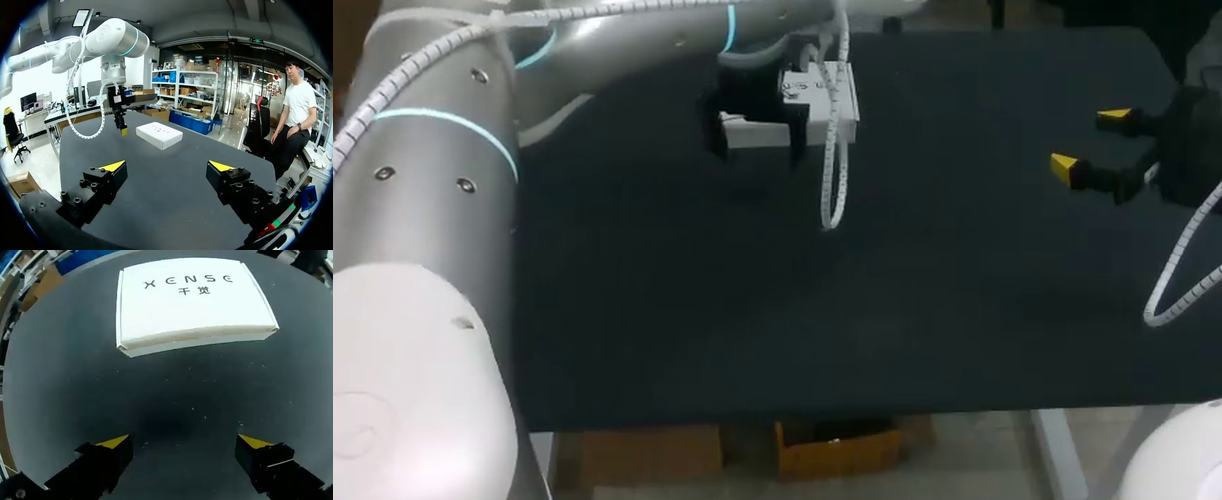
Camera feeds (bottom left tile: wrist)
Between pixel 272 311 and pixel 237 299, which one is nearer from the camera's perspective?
pixel 237 299

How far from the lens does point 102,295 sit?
226mm

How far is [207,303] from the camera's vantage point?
0.509 feet

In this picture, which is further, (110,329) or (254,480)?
(110,329)

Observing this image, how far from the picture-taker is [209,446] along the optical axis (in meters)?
0.169

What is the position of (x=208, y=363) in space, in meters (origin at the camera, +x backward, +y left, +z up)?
(-0.188, -0.056, 0.016)

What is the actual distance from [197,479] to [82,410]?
0.646 ft

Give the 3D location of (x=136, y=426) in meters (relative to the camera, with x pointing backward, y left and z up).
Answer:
(-0.181, 0.041, -0.067)

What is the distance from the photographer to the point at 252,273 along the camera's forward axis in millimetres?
215

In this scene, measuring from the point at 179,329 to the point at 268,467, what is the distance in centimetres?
14.5

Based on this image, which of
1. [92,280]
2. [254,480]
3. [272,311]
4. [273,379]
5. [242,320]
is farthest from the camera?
[92,280]

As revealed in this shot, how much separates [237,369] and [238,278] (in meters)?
0.141

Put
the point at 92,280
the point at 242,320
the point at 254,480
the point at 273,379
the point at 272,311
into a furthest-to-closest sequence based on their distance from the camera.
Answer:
1. the point at 92,280
2. the point at 272,311
3. the point at 273,379
4. the point at 242,320
5. the point at 254,480

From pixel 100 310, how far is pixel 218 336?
0.199 m

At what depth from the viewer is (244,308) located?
15.3cm

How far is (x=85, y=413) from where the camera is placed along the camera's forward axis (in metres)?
0.190

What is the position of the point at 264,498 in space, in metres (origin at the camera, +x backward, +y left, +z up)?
(-0.139, -0.165, -0.214)

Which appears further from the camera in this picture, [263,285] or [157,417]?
[263,285]

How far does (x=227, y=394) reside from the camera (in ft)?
0.586

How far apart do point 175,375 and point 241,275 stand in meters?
0.188

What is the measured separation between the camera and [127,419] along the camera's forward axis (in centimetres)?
18.4

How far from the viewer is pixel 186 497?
156mm

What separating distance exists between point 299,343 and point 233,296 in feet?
0.544
